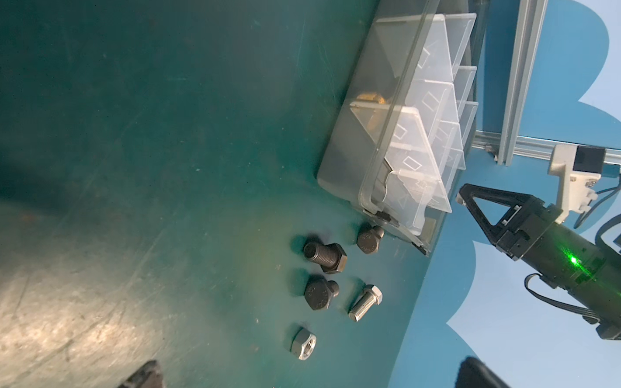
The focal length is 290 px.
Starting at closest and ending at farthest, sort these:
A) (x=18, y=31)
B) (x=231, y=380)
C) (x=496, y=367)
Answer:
(x=18, y=31), (x=231, y=380), (x=496, y=367)

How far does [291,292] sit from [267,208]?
0.09 m

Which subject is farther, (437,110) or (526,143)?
(526,143)

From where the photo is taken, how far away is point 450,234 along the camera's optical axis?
2.398ft

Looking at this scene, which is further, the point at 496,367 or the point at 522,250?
the point at 496,367

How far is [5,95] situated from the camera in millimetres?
85

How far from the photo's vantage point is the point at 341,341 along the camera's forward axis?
37.3 centimetres

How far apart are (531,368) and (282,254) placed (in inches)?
27.49

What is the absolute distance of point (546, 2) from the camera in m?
0.37

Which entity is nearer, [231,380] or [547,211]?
[231,380]

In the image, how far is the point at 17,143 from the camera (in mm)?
90

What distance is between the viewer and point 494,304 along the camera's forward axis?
668 mm

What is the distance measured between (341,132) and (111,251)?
0.505 feet

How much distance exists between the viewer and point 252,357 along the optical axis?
0.23 m

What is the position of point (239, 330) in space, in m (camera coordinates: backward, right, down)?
(-0.204, -0.049, 0.087)

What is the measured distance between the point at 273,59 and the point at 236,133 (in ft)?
0.14

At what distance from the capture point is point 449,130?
0.30 metres

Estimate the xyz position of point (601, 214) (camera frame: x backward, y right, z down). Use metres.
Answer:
(-0.625, 0.624, 0.040)

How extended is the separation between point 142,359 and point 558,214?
1.249 ft

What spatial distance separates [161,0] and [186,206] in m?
0.08

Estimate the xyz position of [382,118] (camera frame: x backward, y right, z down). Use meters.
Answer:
(-0.197, 0.049, -0.048)

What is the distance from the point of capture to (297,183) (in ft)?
0.68

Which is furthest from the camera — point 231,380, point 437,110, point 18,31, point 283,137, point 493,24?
point 493,24
